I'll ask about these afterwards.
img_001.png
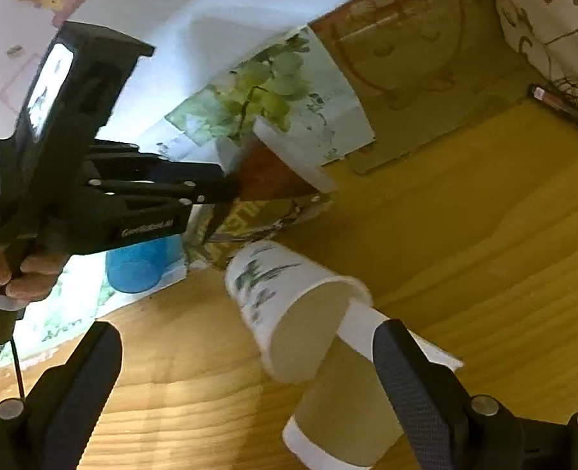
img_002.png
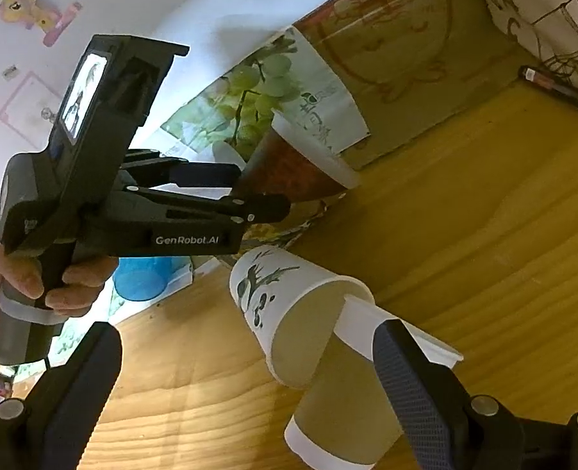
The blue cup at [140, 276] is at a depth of 37.9 cm.
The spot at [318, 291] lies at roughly 19.9 cm from the camera.
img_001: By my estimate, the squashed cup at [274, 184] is 28.3 cm from the camera.
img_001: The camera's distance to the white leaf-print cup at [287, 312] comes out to 20.0 cm.
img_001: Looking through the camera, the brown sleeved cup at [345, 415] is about 17.4 cm away.
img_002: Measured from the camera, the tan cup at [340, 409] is 17.4 cm away.
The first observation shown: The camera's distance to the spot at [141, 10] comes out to 26.9 cm.
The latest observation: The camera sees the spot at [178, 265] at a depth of 40.4 cm.
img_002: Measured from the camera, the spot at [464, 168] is 26.2 cm away.
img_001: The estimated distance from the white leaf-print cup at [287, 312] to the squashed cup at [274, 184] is 11.3 cm.
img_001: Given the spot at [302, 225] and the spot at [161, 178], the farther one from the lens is the spot at [302, 225].
